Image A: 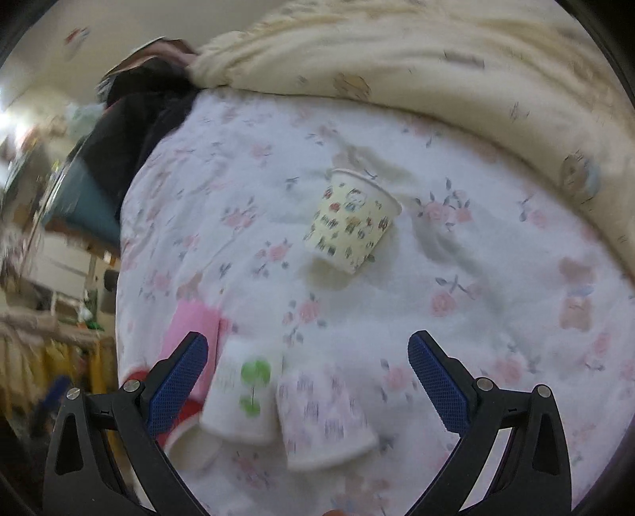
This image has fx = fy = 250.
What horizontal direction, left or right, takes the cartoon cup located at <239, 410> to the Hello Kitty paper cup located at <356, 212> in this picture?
Right
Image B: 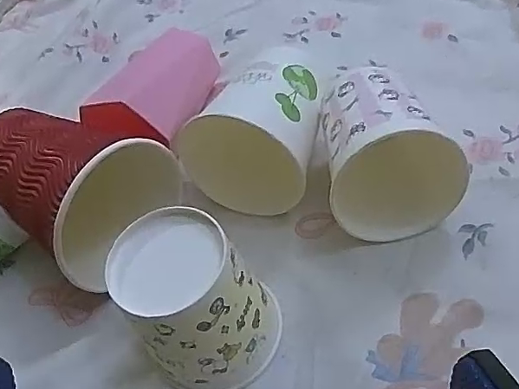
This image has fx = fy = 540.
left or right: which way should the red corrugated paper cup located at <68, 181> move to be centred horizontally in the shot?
Right
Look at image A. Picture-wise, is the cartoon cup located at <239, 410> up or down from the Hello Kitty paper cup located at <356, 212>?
Down
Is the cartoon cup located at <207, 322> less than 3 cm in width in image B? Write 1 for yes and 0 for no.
0
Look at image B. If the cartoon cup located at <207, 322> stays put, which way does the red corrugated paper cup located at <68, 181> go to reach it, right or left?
Right
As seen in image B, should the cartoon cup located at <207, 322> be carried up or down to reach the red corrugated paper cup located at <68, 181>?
Up
